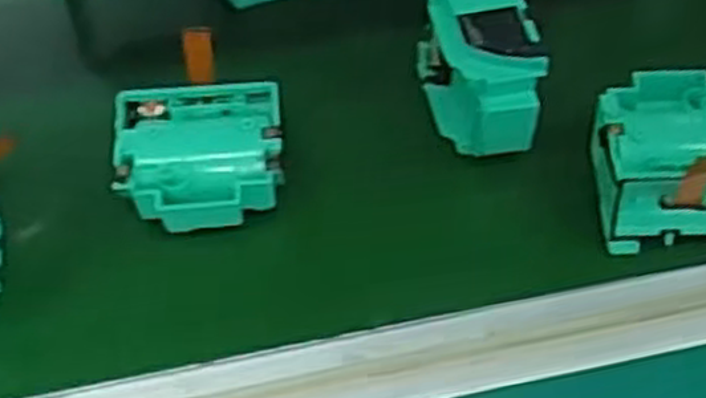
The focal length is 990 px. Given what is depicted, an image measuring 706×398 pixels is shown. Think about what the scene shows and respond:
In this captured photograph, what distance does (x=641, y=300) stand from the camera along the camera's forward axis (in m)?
0.444

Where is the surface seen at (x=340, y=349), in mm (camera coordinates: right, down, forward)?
(-5, 66, 435)

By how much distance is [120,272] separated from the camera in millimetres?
469

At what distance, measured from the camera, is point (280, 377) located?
42.5 centimetres

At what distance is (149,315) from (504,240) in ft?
0.563

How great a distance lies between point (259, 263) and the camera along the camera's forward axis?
1.573ft

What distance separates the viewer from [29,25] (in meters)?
0.552

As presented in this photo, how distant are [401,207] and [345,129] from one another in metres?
0.051

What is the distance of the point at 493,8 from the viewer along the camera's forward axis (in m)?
0.445

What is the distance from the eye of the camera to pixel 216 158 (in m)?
0.449

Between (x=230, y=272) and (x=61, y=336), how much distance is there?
0.081 m

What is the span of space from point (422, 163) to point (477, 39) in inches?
3.33

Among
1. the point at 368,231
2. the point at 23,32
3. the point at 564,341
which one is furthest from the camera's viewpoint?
the point at 23,32

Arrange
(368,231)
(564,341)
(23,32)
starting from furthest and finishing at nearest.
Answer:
(23,32) → (368,231) → (564,341)

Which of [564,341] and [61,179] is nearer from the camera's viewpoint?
[564,341]

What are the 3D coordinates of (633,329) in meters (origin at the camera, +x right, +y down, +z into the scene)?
(0.125, 0.058, 0.437)

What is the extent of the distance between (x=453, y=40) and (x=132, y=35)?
7.81 inches

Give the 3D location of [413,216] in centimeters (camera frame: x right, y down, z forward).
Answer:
(3.0, 0.9, 48.8)

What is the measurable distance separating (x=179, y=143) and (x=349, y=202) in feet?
0.295

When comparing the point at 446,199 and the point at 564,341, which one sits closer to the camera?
the point at 564,341

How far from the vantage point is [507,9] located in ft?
1.462

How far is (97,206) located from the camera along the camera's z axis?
0.488 metres

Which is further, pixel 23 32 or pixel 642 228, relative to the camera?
pixel 23 32
